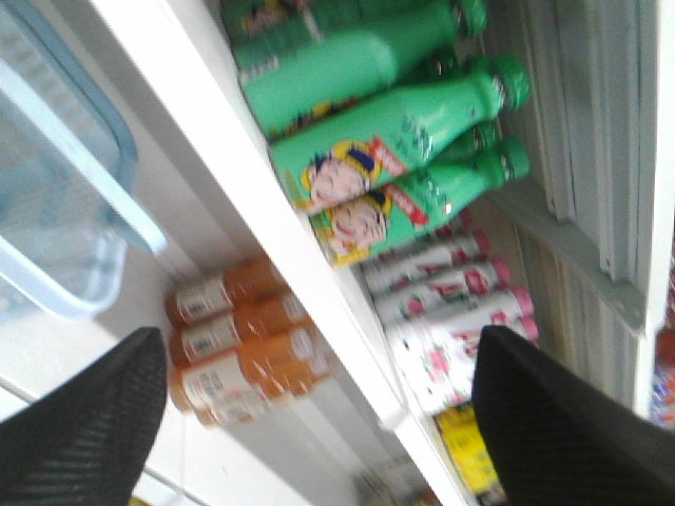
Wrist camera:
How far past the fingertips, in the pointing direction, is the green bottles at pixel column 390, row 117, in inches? About 11.7 inches.
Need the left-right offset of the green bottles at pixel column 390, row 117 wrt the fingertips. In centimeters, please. 5.6 centimeters right, approximately.
